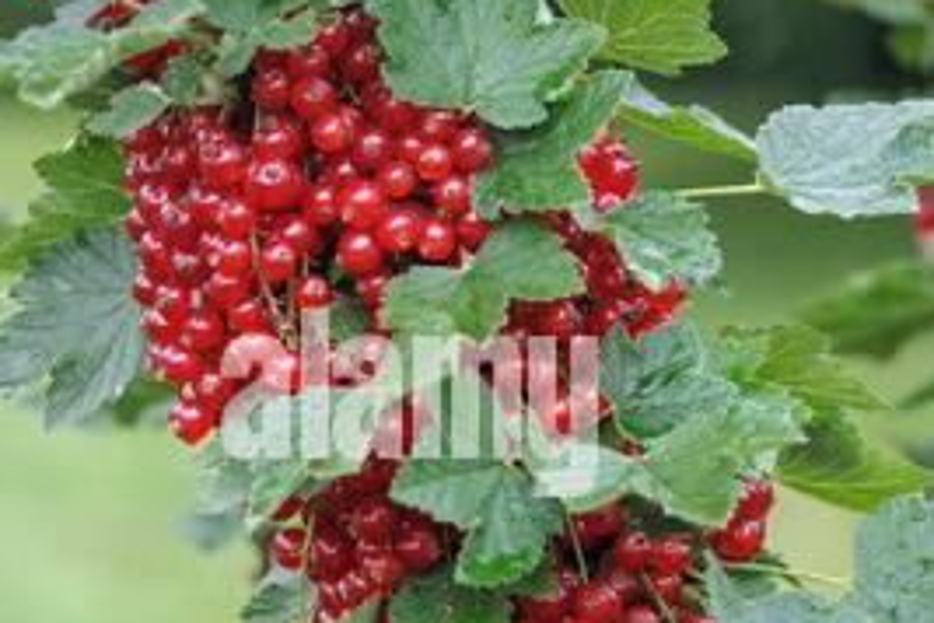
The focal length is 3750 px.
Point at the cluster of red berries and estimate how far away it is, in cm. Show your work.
Pixel: (330, 218)
Edge pixels: (134, 218), (680, 288)
Span in pixels = √((680 - 134)² + (288 - 218)²) = 550 px
Actual span ≈ 10.2 cm
Distance from the camera = focal length × actual span / span in pixels = 3750 × 10.2 / 550 = 69.5 cm
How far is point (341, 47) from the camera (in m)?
0.706
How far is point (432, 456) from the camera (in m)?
0.673
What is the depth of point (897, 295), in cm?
108.1
